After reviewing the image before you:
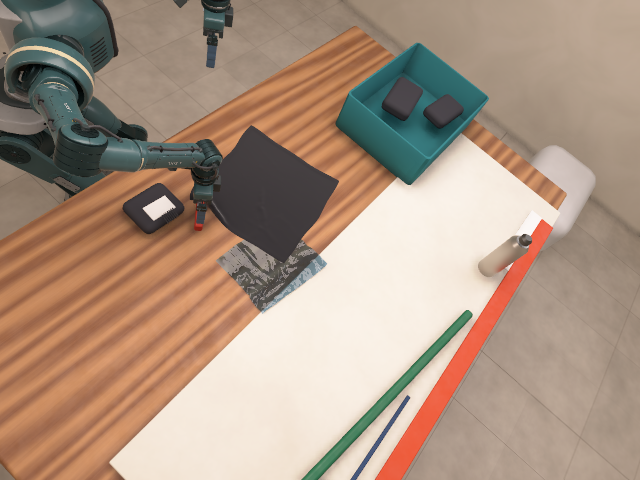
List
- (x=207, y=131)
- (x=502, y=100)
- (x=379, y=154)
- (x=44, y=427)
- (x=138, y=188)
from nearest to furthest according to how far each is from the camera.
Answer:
(x=44, y=427)
(x=138, y=188)
(x=207, y=131)
(x=379, y=154)
(x=502, y=100)

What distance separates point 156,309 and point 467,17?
2631mm

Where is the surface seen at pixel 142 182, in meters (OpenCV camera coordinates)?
(-0.527, -0.171, 1.384)

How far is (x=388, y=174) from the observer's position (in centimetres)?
167.0

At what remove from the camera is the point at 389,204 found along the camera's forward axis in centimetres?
159.1

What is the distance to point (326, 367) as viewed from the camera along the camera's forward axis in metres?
1.260

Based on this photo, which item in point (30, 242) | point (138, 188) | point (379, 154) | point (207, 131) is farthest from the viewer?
point (379, 154)

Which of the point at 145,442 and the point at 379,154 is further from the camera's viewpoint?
the point at 379,154

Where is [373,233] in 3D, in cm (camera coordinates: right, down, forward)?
(17.4, -2.1, 151.4)

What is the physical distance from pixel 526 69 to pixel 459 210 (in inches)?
66.07

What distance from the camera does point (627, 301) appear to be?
272.8 cm

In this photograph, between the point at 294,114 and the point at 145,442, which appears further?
the point at 294,114

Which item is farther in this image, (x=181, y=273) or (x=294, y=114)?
(x=294, y=114)

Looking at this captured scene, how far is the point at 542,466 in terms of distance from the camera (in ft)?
6.894

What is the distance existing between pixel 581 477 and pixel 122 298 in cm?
215.0

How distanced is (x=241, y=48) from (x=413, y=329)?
217.8cm

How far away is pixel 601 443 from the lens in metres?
2.239

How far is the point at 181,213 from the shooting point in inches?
53.25

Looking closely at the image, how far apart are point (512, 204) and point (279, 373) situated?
43.34 inches

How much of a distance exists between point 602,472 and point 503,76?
226.1 centimetres

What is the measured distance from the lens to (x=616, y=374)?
2457 mm

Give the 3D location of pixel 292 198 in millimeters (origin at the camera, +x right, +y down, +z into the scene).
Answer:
(-89, -134, 1504)

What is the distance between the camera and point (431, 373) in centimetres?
133.6
